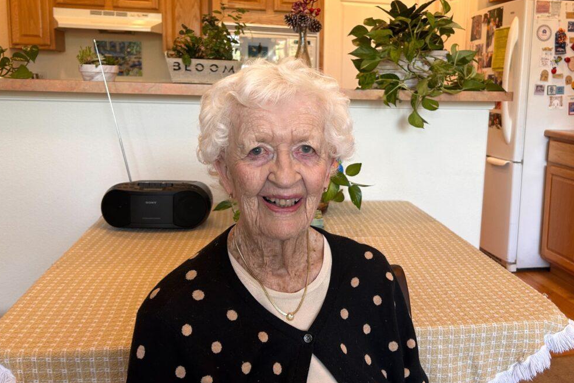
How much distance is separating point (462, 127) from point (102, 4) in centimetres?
273

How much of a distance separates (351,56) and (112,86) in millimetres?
2674

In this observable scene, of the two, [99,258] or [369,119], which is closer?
[99,258]

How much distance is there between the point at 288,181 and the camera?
886 mm

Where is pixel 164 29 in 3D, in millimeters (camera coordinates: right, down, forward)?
(-838, -1104, 3803)

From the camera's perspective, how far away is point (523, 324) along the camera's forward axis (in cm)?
102

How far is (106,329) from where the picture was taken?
99 cm

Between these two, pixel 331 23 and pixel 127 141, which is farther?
pixel 331 23

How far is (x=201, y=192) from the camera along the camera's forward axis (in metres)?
1.63

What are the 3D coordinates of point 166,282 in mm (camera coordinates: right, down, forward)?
(-197, 149, 913)

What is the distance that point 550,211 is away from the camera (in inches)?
131

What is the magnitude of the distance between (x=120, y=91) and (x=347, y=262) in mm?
1115

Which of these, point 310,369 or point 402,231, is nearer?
point 310,369

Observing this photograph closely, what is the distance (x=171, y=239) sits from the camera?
1.55 metres

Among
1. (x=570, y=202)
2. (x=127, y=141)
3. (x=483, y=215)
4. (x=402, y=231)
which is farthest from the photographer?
(x=483, y=215)

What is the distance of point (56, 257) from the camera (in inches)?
77.8

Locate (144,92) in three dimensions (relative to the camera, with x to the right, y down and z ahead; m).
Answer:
(-0.46, -0.32, 1.81)

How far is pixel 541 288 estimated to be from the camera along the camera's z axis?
3.16m

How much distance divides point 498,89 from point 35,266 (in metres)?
1.75

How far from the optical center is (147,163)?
1962 mm

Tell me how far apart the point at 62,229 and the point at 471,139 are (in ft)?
4.98

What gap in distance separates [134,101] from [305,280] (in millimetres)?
1161

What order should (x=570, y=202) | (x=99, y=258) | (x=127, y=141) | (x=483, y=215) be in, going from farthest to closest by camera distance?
(x=483, y=215)
(x=570, y=202)
(x=127, y=141)
(x=99, y=258)
